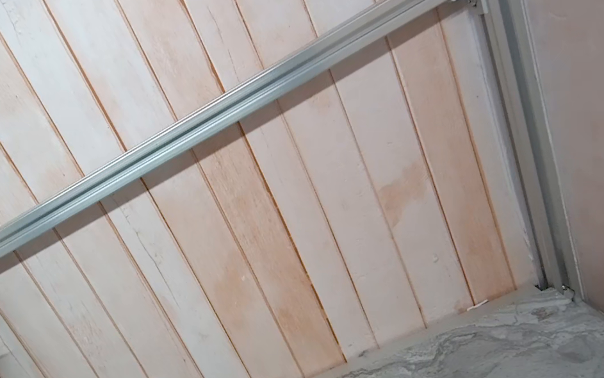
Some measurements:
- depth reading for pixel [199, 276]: 57.4cm.
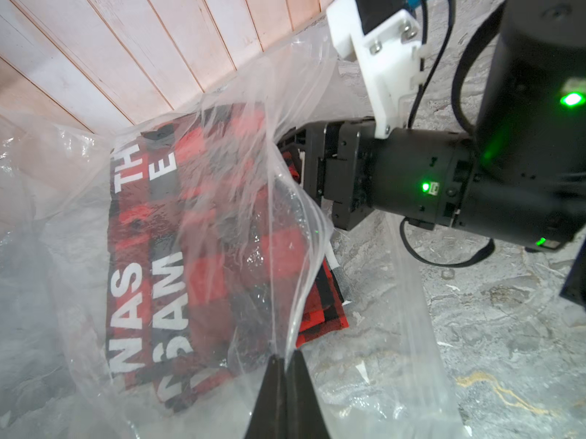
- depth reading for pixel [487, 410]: 22.0cm.
